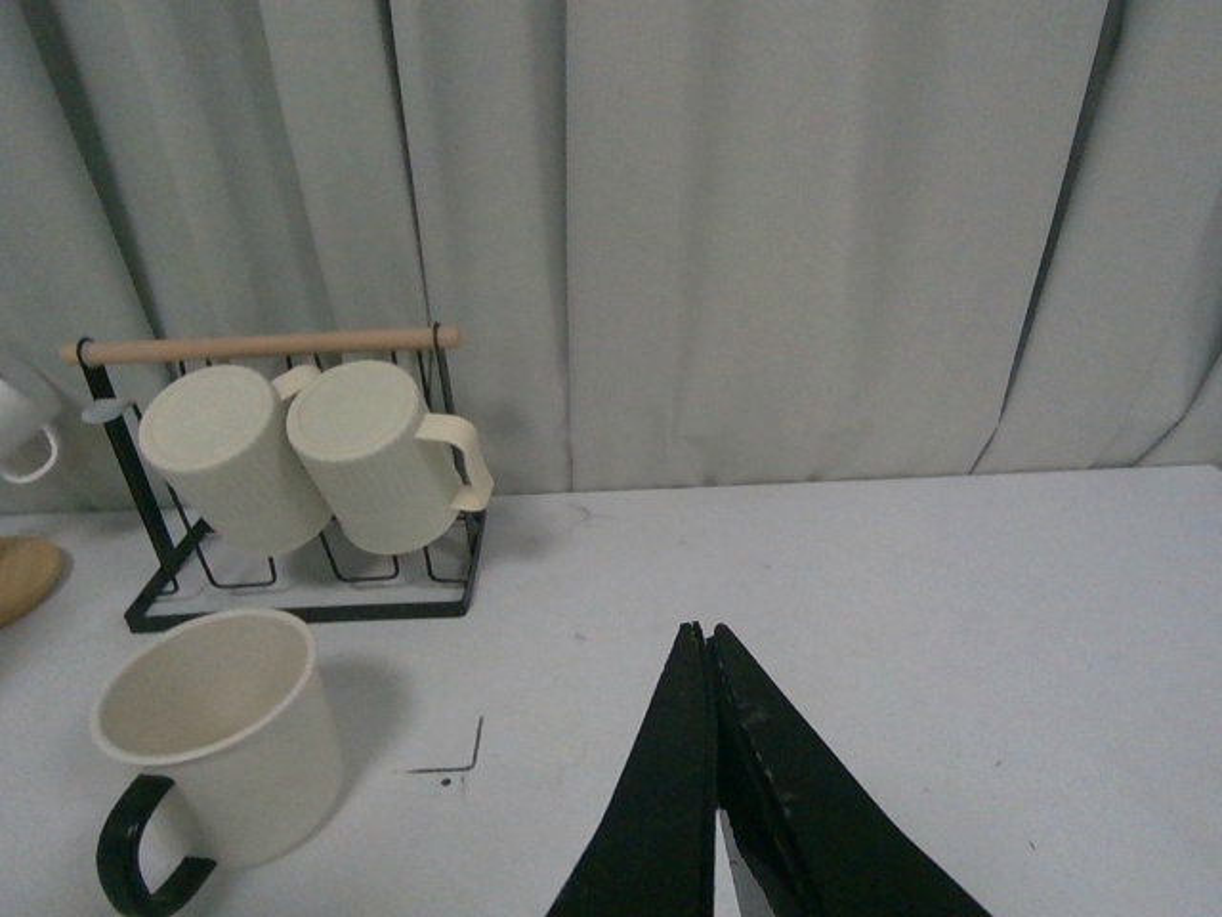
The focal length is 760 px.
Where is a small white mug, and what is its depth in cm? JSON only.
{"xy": [214, 440], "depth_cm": 40.5}
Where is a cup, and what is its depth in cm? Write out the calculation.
Pixel: (218, 717)
Edges: (171, 630), (235, 868)
Apparent size = √((235 − 171)² + (868 − 630)²) = 246 px
Actual size ≈ 11.5 cm
Depth = focal length × actual size / apparent size = 760 × 11.5 / 246 = 35.5 cm
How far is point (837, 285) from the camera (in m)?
0.53
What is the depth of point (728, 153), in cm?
47.1
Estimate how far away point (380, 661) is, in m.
0.47
